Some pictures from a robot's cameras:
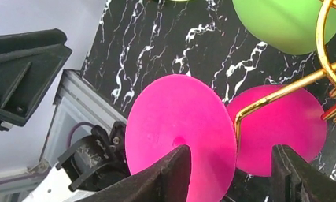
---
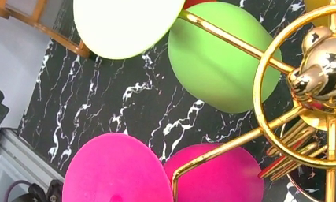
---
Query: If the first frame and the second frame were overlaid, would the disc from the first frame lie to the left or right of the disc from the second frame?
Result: Right.
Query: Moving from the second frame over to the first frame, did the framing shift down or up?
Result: Down.
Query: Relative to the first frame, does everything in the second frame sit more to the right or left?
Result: Left.
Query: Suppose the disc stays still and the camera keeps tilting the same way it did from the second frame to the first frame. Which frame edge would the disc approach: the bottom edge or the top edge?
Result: The top edge.
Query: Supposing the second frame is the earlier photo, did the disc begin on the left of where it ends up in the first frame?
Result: Yes.
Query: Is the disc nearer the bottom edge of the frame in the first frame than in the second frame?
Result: No.
